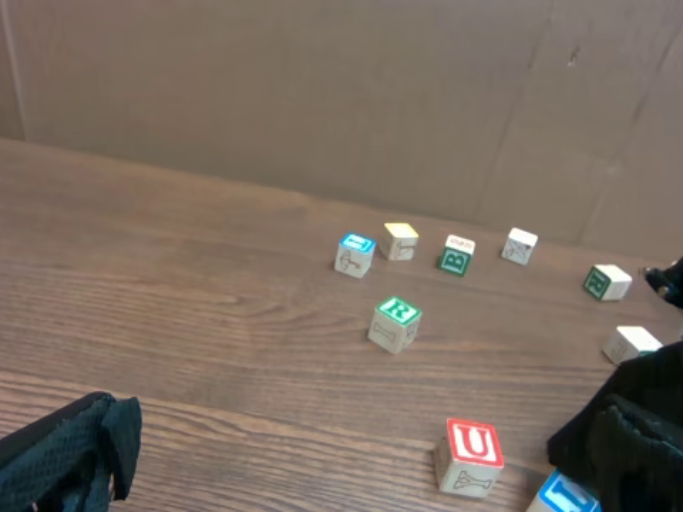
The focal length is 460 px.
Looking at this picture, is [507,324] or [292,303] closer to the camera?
[292,303]

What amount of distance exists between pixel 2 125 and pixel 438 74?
599 millimetres

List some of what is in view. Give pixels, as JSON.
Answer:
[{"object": "blue-edged cube", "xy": [561, 497]}]

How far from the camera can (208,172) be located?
24.93 inches

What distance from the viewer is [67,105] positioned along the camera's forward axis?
2.024ft

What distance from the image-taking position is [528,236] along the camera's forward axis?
1.760ft

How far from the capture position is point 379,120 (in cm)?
57.3

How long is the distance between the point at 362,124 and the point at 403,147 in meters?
0.059

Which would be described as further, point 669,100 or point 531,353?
point 669,100

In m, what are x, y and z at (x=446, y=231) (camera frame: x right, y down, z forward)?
(0.134, -0.032, 0.590)

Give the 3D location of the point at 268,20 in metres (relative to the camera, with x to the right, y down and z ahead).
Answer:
(-0.085, -0.272, 0.533)

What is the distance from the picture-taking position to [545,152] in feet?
1.867

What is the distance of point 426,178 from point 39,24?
0.518m

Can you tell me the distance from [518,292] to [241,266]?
0.950ft

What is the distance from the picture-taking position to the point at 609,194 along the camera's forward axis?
1.926ft

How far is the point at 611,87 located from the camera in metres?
0.525

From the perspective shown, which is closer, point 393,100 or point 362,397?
point 362,397

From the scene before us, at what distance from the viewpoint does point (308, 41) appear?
0.539m
